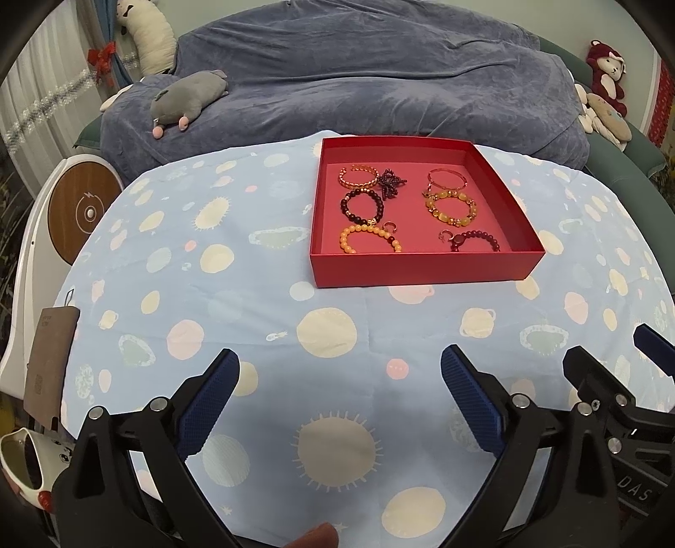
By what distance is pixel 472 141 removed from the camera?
76.6 centimetres

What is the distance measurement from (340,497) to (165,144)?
1171 mm

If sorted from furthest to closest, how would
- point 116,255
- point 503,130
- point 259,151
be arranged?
point 503,130 → point 259,151 → point 116,255

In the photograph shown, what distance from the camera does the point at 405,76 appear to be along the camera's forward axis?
0.897 metres

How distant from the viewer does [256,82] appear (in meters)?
0.979

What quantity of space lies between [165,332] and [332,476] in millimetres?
221

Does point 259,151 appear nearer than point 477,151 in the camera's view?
No

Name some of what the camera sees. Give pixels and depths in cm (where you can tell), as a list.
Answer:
- bracelets (451, 205)
- covered sofa (359, 76): 92.0 cm
- gold chain bracelet (357, 176)
- bench (253, 320): 24.1 cm
- red box (425, 265): 22.5 cm

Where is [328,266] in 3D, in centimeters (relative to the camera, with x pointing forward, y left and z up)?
(22.8, 0.9, 0.6)

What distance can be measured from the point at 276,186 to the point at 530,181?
0.452 m

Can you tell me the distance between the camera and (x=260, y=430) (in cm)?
17.9

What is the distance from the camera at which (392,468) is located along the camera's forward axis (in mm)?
156

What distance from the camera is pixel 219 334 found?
0.764 feet

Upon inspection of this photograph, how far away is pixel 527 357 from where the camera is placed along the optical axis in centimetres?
19.3

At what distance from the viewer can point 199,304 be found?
0.831 feet

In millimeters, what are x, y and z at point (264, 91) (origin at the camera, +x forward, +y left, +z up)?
(914, 328, 811)

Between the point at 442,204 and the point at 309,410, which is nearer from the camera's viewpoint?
the point at 309,410

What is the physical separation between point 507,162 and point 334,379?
49.6 centimetres
